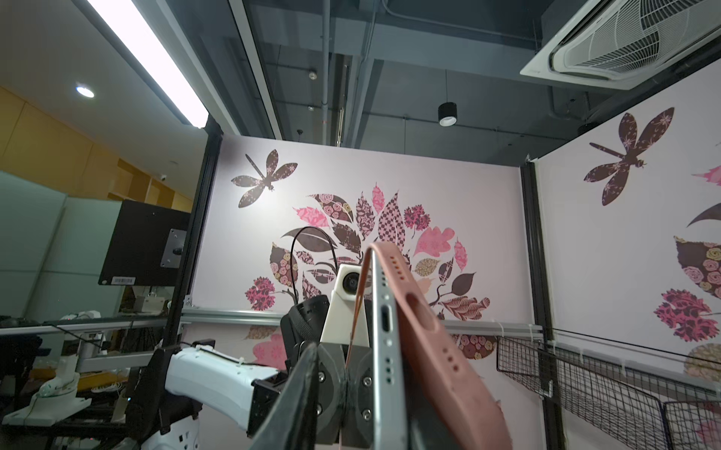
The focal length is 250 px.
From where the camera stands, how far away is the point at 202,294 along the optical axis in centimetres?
69.1

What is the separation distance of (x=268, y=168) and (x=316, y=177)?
15.3cm

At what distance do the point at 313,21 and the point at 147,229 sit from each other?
2.00 m

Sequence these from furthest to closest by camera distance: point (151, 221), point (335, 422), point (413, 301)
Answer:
1. point (151, 221)
2. point (335, 422)
3. point (413, 301)

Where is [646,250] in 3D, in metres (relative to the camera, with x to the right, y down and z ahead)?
(0.635, 0.074, 0.540)

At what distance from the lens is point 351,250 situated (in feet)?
2.51

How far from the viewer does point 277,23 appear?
6.838ft

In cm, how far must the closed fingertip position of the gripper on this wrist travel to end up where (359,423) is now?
9.3

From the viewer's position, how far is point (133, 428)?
37.1 centimetres

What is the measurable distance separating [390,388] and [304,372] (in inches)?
1.13

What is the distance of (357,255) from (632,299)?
2.094ft

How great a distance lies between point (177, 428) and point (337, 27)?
2.47 metres

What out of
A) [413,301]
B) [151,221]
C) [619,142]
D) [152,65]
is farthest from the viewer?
[151,221]

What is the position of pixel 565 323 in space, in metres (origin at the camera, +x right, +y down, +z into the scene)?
(0.597, 0.284, 0.699)

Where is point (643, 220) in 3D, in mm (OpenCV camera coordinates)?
(640, 14, 550)

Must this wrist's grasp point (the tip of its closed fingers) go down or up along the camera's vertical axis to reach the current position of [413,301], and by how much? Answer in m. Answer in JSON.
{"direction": "up", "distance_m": 0.024}

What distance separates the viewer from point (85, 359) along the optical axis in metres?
0.62

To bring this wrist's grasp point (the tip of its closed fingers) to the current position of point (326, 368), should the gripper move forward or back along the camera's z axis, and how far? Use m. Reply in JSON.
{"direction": "forward", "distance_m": 0.109}

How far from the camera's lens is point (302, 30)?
2.12 m

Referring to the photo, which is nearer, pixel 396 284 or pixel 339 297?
pixel 396 284

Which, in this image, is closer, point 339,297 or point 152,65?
point 339,297

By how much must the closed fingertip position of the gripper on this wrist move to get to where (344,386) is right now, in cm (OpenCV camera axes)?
(-0.2, 5.4, 6.8)

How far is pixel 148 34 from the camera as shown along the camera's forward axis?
438 mm

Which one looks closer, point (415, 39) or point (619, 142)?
point (619, 142)

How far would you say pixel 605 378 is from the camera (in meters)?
0.56

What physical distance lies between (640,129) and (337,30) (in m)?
2.16

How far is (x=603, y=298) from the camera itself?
24.07 inches
